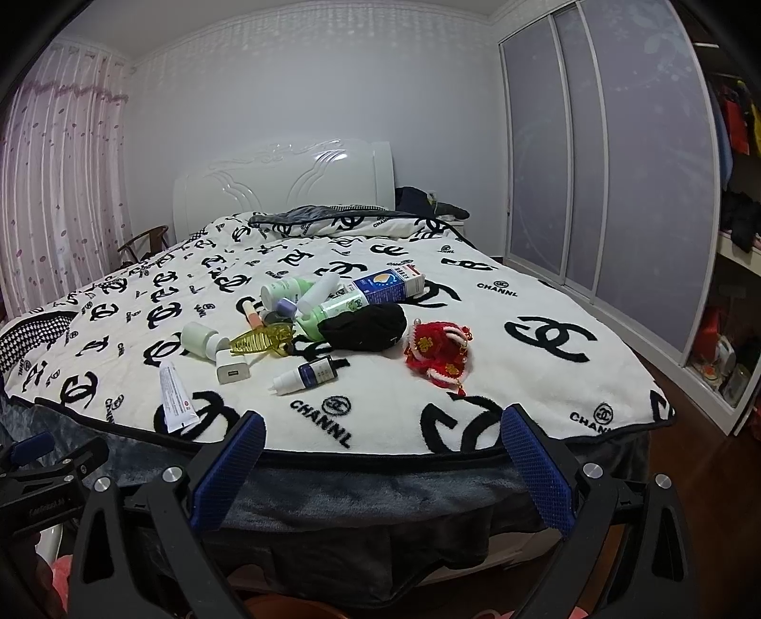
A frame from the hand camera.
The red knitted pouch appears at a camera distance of 29.3 cm.
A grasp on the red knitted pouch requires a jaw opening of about 6.6 cm.
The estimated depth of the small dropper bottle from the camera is 27.1 cm.
